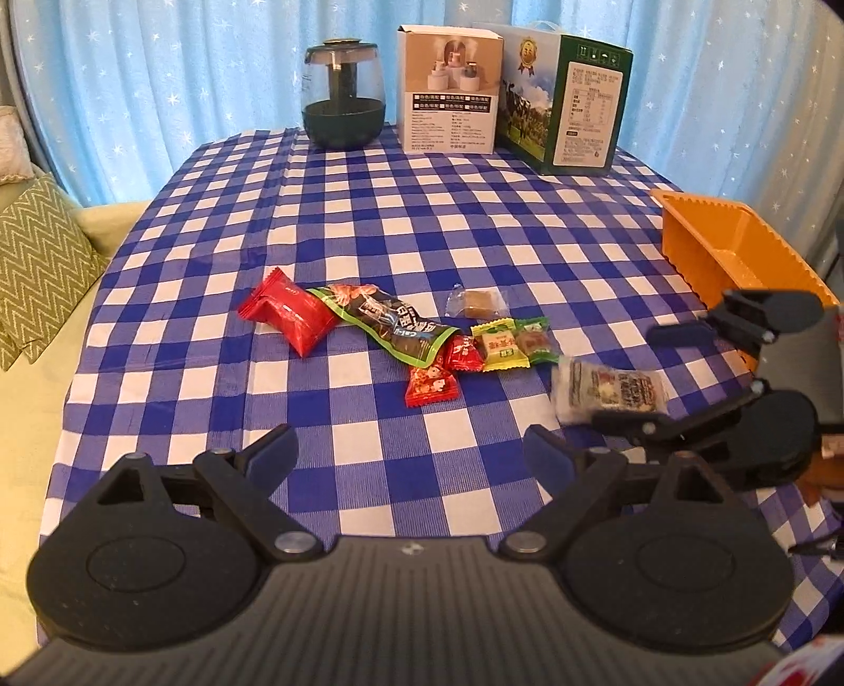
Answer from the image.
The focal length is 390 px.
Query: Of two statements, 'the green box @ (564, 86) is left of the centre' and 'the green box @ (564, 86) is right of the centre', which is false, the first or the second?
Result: the first
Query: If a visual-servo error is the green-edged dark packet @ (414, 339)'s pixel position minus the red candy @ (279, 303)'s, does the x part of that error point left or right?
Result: right
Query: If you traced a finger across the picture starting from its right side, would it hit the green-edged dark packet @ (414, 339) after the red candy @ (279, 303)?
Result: no
